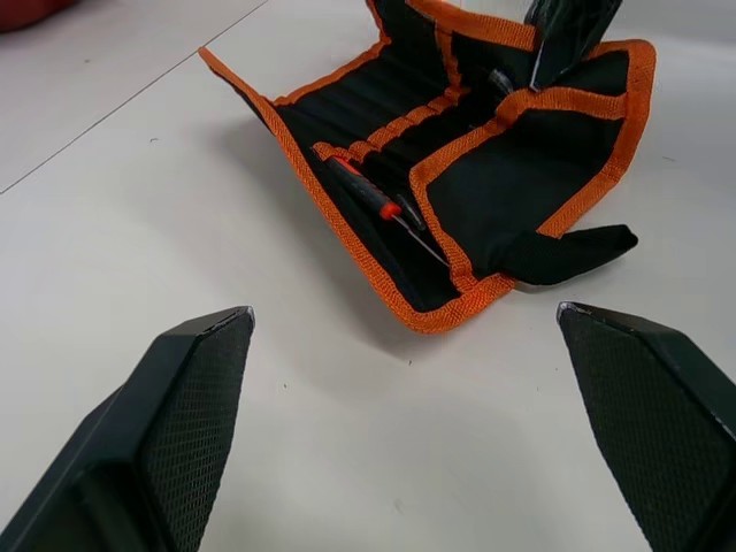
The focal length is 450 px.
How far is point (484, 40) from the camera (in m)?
0.21
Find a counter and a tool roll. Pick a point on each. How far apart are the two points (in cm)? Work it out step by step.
Counter: at (345, 459), depth ~ 14.8 cm
Tool roll: at (483, 197), depth ~ 20.3 cm
Gap in the image plane ~ 11.2 cm
Depth gap = 20.3 - 14.8 = 5.5 cm
Total distance = sqrt(gap in the image plane**2 + depth gap**2) = sqrt(11.2**2 + 5.5**2) = 12.5 cm
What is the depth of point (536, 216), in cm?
19.5
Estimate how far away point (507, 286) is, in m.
0.18
